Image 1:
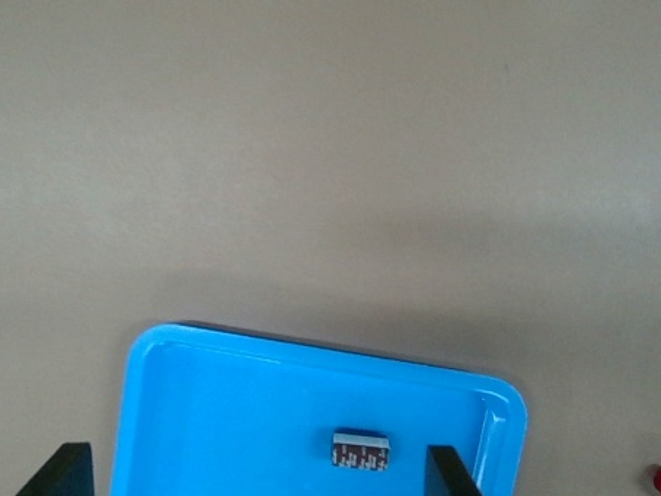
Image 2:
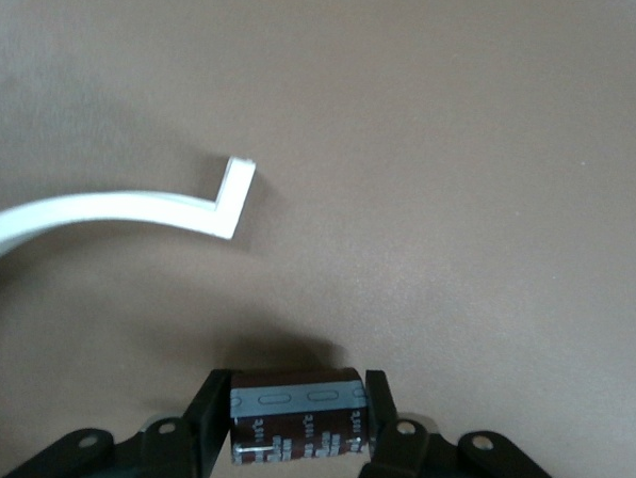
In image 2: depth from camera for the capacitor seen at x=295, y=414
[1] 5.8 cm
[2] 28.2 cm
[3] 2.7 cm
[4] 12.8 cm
4
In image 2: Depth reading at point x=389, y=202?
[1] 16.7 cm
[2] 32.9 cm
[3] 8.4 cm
1
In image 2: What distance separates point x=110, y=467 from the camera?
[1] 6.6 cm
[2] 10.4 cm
2
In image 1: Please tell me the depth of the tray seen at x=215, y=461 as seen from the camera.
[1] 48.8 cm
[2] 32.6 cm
1
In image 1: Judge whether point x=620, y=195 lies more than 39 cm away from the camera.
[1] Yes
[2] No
1
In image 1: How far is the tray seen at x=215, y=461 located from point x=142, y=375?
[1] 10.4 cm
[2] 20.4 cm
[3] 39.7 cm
1
